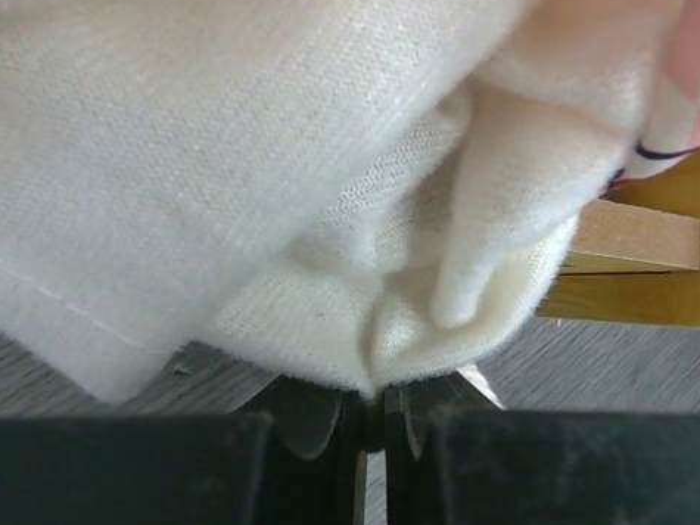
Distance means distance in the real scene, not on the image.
<question>Now find how far the spot at (428, 99) is from the spot at (96, 406).</question>
<answer>5.3 inches</answer>
<question>What depth does the camera see the spot at (587, 232) at?</question>
<answer>3.9 inches</answer>
<question>Let me check the distance from the spot at (677, 310) to the spot at (183, 319).</question>
<answer>3.6 inches</answer>
<question>Estimate depth: the spot at (457, 118).</question>
<answer>2.7 inches</answer>
<question>Less than 3.7 inches from the camera: is that where the spot at (472, 65) is? Write 1 for yes and 0 for no.</question>
<answer>1</answer>
<question>What is the distance between the spot at (472, 65) and the spot at (457, 118), measured point to point?</question>
<answer>0.4 inches</answer>
<question>Going by depth from the camera, is the spot at (96, 406) the nearer one relative to the spot at (428, 99)? Write 1 for yes and 0 for no.</question>
<answer>0</answer>
